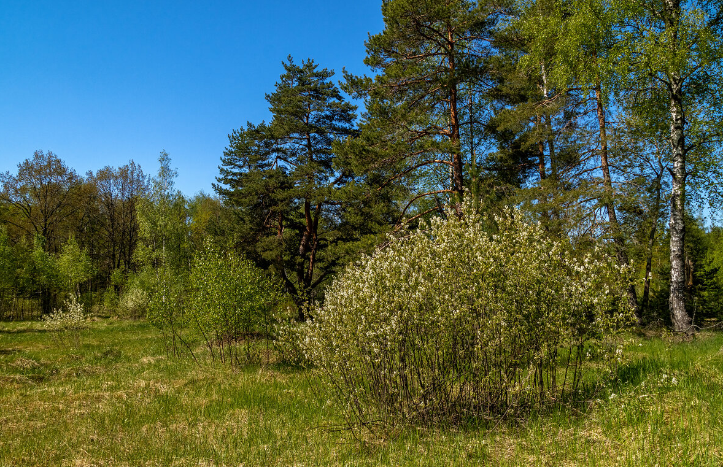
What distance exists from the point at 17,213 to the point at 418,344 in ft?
147

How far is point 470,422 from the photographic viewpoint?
5222 millimetres

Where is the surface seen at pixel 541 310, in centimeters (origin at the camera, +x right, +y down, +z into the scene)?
(252, 108, 506)

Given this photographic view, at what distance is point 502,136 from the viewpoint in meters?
16.5

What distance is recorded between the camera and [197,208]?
47.2 metres

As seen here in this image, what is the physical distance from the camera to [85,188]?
118 ft

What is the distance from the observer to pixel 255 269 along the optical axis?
40.3ft

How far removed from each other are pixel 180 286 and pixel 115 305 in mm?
18845

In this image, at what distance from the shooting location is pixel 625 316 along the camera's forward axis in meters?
5.04

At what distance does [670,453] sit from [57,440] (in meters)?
7.93

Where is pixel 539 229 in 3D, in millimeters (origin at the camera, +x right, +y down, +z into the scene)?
(2759, -67, 5592)

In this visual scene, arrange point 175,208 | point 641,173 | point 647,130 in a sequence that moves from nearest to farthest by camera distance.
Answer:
point 647,130
point 641,173
point 175,208

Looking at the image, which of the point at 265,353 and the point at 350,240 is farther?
the point at 350,240

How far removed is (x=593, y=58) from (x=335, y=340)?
40.1 ft

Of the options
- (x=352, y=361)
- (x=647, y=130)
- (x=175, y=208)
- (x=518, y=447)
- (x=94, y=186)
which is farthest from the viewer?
(x=94, y=186)

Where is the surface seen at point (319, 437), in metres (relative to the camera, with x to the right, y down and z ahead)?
(-0.65, 3.17, 5.63)

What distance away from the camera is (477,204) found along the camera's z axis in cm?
1031

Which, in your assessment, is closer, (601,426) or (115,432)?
(601,426)

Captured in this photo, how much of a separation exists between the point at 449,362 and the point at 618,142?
12503 mm

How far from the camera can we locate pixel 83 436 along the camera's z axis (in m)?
5.77

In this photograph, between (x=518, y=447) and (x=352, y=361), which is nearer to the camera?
(x=518, y=447)

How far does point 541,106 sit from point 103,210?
41.0 m

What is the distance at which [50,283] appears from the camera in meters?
29.8
